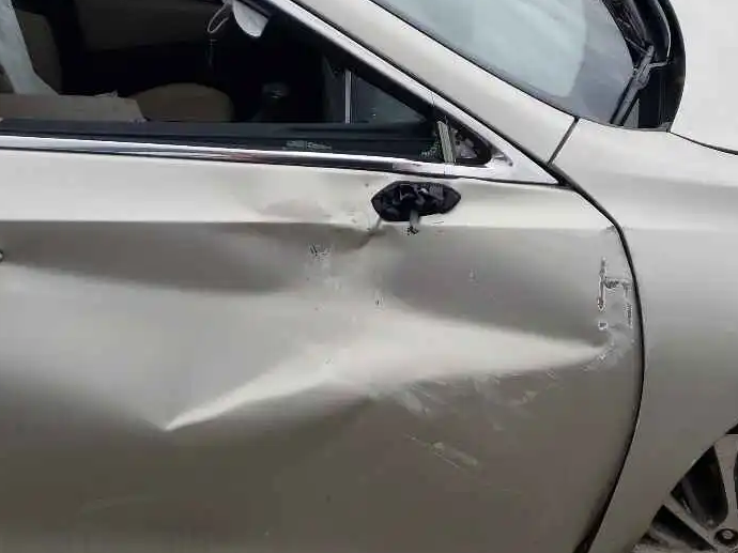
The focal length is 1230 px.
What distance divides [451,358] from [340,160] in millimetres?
371

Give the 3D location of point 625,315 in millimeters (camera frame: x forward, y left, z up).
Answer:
(1976, -416, -62)

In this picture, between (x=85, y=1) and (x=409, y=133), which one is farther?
(x=85, y=1)

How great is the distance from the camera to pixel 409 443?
2076mm

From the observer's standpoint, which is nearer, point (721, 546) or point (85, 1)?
point (721, 546)

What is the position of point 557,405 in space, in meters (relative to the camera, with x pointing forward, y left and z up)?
(2.04, -0.32, -0.21)

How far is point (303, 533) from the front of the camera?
7.18 feet

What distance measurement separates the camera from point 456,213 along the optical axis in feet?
6.42

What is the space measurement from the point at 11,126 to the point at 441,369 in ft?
2.65

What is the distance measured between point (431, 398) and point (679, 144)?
0.60 metres

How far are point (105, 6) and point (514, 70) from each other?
154 centimetres

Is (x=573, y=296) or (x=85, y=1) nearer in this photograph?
(x=573, y=296)

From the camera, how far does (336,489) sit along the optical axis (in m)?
2.12

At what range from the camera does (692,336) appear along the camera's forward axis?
198 cm

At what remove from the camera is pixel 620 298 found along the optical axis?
1972 millimetres

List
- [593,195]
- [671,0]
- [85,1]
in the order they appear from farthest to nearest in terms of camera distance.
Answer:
[85,1] > [671,0] > [593,195]

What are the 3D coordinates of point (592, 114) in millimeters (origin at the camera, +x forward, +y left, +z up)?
(2093, -385, 279)

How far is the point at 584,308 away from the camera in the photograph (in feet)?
6.48

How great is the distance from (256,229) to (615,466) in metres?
0.74

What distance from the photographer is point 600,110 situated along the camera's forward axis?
2.12 meters

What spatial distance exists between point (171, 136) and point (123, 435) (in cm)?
50

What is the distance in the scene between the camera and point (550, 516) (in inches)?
85.4

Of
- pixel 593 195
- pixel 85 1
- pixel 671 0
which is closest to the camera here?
pixel 593 195
